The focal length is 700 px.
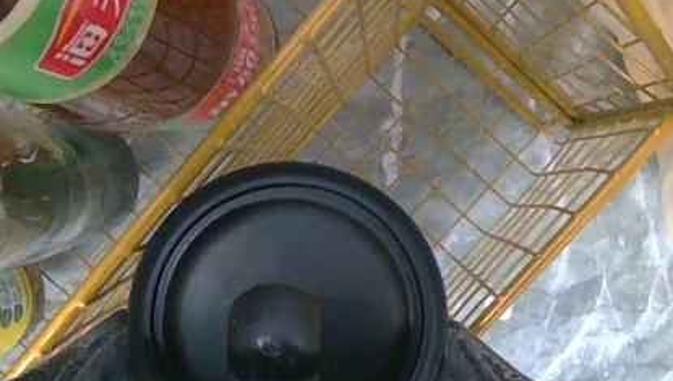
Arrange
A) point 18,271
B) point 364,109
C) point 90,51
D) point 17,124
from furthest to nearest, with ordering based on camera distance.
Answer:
point 364,109, point 18,271, point 17,124, point 90,51

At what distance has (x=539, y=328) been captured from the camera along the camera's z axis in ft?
0.93

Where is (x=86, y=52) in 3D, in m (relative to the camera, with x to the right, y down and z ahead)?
(-0.038, -0.021, 0.106)

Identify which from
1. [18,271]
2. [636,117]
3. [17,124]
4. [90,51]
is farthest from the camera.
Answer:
[18,271]

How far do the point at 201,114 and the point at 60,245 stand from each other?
0.189 ft

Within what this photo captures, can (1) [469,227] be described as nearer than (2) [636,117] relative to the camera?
No

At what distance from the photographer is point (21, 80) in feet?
0.34

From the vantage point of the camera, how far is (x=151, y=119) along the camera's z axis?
0.16 metres

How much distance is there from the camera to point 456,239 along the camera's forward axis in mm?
283

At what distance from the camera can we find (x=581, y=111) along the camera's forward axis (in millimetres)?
235

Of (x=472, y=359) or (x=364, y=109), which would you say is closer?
(x=472, y=359)

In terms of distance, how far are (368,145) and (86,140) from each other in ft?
0.37

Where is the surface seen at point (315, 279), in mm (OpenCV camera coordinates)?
(-4, 17, 130)

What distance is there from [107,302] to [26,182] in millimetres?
37

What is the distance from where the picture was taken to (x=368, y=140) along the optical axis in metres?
0.28

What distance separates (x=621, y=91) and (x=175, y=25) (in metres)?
0.14

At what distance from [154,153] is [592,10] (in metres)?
0.17

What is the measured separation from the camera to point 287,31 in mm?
273

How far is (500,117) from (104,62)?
0.20 meters

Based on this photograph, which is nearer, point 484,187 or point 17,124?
point 17,124

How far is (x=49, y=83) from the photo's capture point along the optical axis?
10.8cm

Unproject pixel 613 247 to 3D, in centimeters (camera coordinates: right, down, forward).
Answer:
(11.1, 2.3, 28.2)

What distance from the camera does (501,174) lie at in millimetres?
282
